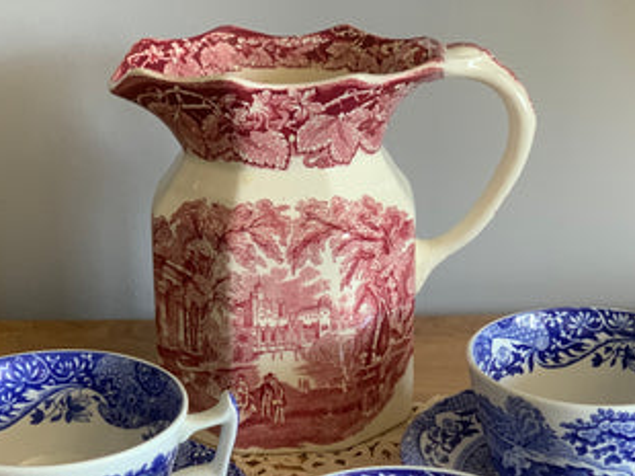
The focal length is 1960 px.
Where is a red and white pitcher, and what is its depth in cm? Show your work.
Position in the image: (300, 220)
Edges: (291, 446), (304, 35)
Size in pixels = √((304 - 291)² + (446 - 35)²) = 411 px
Actual size ≈ 16.0 cm
Distance from the camera = focal length · actual size / size in pixels = 1960 · 16.0 / 411 = 76.3 cm
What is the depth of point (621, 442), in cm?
69.7
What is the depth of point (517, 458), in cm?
72.0
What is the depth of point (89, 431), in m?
0.747
